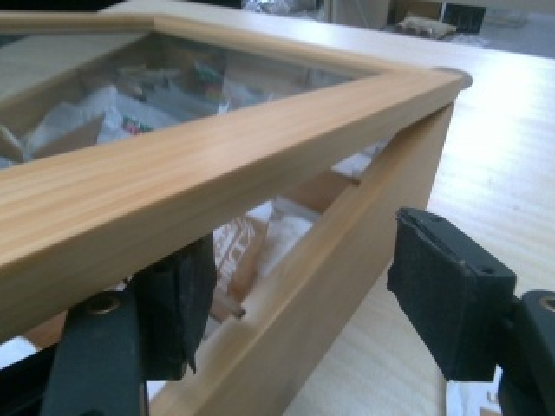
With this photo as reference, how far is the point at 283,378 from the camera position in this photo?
0.458 ft

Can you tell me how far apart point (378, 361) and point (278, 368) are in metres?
0.067

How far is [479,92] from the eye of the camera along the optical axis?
0.334 m

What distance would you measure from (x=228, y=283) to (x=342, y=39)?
14.90 inches

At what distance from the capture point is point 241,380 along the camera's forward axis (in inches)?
4.23

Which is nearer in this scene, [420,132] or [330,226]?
[330,226]

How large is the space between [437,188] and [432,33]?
184.2cm

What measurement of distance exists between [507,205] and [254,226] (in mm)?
173

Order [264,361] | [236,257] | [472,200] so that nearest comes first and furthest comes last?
[264,361]
[236,257]
[472,200]

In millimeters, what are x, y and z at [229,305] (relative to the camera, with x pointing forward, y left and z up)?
(110, 14, -29)

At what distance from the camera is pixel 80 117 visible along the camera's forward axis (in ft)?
0.698

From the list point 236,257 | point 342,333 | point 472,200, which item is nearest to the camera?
point 236,257

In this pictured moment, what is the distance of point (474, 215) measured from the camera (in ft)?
0.765

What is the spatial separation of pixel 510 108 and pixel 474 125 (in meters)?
0.044

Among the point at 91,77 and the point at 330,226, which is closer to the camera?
the point at 330,226

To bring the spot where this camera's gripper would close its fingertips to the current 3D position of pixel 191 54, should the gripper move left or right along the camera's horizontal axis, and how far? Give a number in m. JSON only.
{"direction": "left", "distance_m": 0.068}

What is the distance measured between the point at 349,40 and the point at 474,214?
28.7 centimetres

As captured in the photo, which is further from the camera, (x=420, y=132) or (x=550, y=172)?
(x=550, y=172)

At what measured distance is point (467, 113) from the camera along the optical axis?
313 millimetres

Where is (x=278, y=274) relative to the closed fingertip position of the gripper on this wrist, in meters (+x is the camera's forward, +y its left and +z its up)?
(0.007, 0.006, -0.015)

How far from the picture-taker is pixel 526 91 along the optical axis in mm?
331

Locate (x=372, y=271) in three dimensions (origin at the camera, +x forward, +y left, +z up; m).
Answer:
(0.186, -0.046, -0.031)

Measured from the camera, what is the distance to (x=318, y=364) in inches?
6.90

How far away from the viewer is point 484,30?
6.108 feet

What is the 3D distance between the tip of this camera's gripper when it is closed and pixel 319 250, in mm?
17

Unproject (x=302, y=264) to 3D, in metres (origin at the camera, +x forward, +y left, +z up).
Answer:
(0.122, -0.008, -0.018)

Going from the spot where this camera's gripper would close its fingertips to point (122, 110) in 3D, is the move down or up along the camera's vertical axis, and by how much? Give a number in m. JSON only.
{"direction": "up", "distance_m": 0.059}
